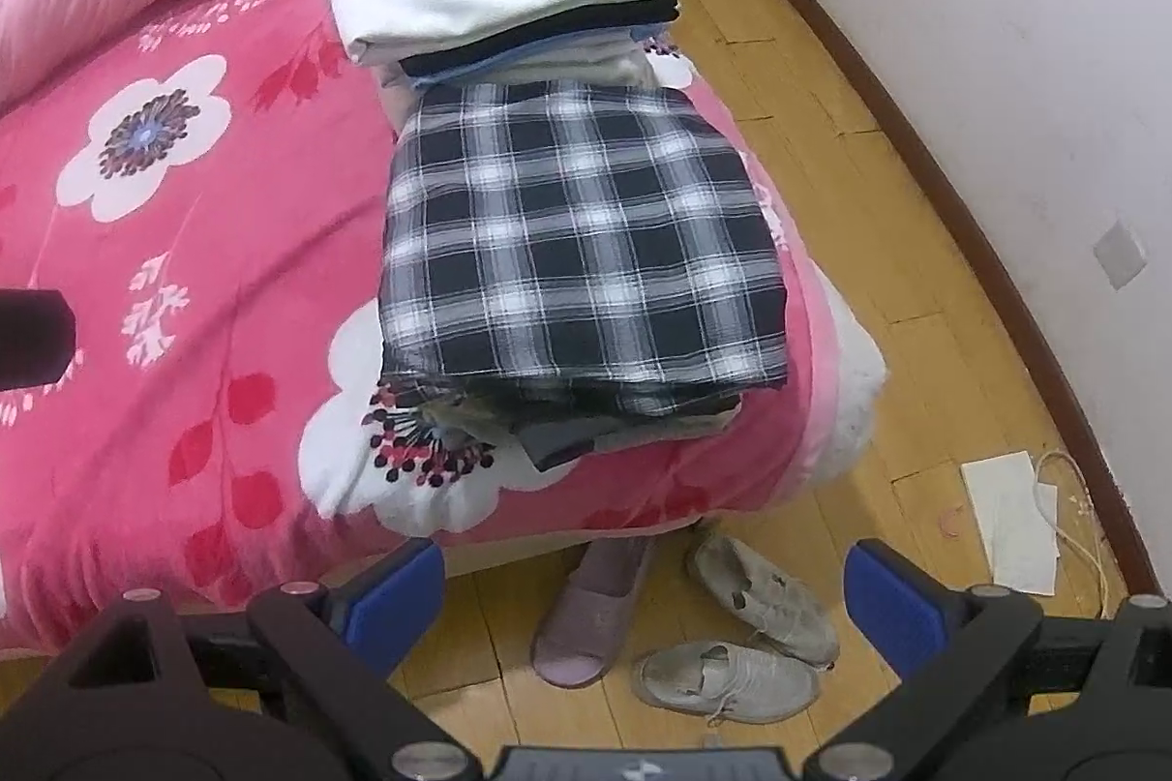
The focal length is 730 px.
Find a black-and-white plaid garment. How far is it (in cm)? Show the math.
Location: (578, 237)
Opposite edges: (386, 230), (779, 263)
Apparent span = sqrt((779 - 386)^2 + (263 - 230)^2) = 394 px
Actual span ≈ 24.0 cm
Distance = focal length * actual span / apparent span = 730 * 24.0 / 394 = 44.5 cm
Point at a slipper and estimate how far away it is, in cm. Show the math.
Location: (583, 630)
Opposite edges: (564, 587), (629, 627)
Apparent span = sqrt((629 - 564)^2 + (627 - 587)^2) = 76 px
Actual span ≈ 9.4 cm
Distance = focal length * actual span / apparent span = 730 * 9.4 / 76 = 90.3 cm
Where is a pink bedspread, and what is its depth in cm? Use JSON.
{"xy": [195, 181], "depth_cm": 58.3}
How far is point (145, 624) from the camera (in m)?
0.076
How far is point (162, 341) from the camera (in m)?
0.501
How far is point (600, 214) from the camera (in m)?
0.437
